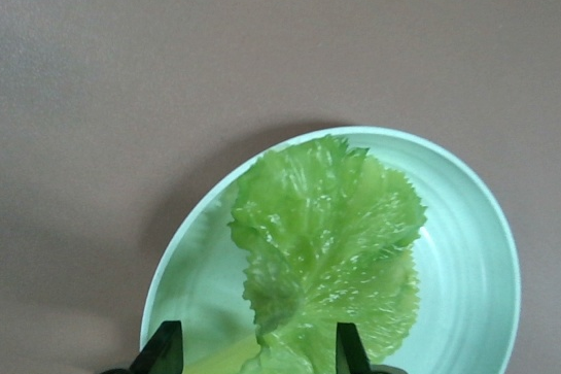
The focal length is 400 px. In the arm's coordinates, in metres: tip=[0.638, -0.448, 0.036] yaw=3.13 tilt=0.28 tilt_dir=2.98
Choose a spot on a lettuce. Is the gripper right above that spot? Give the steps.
Lettuce: pixel (325, 242)
Going straight down, the gripper lands at: (253, 344)
Error right in the image ≈ 0.039 m
Error up in the image ≈ 0.039 m
Image right, in the arm's axes = (cos(yaw), sin(yaw)) = (cos(3.13), sin(3.13)) = (-1.000, 0.012)
Image up, in the arm's axes = (-sin(yaw), cos(yaw)) = (-0.012, -1.000)
Move = error right × image right + error up × image up = 0.039 × (-1.000, 0.012) + 0.039 × (-0.012, -1.000) = (-0.039, -0.039) m
Goal = tip + move = (0.638, -0.448) + (-0.039, -0.039) = (0.599, -0.487) m
Length of the move = √((-0.039)² + (-0.039)²) = 0.055 m
Lined up (within 0.02 m)? 0.055 ≥ 0.02, so no
